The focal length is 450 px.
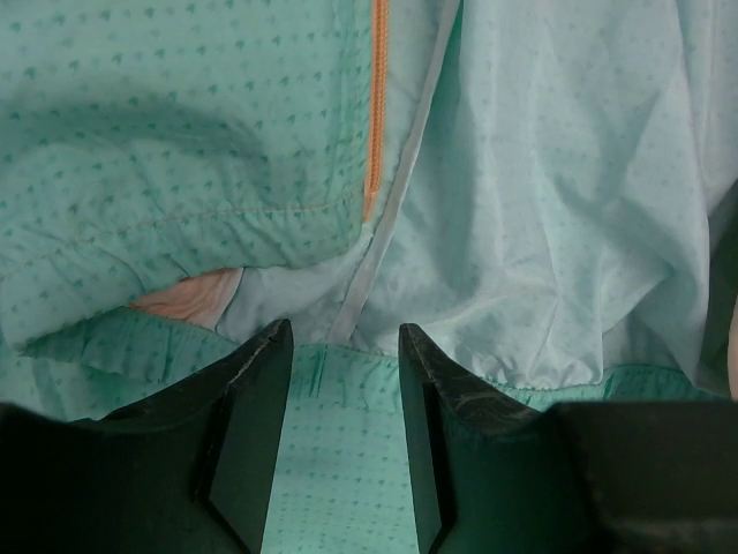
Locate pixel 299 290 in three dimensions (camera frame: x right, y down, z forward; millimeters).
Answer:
(-20, 3, 150)

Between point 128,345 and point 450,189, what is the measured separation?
0.384 feet

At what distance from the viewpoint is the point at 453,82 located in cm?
14.0

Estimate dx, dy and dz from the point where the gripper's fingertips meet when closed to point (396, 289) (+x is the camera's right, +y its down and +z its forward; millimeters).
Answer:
(18, -14, 10)

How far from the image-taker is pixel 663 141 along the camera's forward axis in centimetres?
15.8

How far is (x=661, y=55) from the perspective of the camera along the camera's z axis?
0.152 meters

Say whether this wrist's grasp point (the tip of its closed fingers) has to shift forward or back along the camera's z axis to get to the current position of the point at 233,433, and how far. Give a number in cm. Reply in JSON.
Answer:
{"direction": "back", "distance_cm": 5.7}

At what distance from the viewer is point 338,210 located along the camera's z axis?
0.478 feet

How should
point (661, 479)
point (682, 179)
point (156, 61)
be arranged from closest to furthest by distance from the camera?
1. point (661, 479)
2. point (156, 61)
3. point (682, 179)

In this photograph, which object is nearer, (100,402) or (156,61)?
(156,61)

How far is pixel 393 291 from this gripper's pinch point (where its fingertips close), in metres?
0.024

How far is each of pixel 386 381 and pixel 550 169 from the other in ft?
0.334

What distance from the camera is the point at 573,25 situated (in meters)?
0.154

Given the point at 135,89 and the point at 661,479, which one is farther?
the point at 135,89

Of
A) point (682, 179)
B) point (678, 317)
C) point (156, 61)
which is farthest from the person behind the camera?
point (678, 317)

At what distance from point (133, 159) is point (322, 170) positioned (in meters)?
0.054

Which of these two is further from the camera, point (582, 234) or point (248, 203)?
point (582, 234)

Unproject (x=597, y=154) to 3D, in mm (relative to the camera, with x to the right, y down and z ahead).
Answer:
(89, -48, 169)

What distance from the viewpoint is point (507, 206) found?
0.506ft

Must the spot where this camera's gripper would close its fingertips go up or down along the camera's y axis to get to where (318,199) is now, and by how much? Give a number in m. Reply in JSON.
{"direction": "up", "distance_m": 0.042}

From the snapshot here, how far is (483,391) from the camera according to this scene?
0.088 meters

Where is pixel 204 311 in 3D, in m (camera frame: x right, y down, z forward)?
(-0.052, 0.010, 0.151)

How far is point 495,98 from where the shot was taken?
132 mm

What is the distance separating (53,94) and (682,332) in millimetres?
231

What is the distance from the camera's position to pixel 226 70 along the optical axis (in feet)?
0.383

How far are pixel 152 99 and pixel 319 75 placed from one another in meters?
0.045

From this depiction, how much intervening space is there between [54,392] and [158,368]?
3.9cm
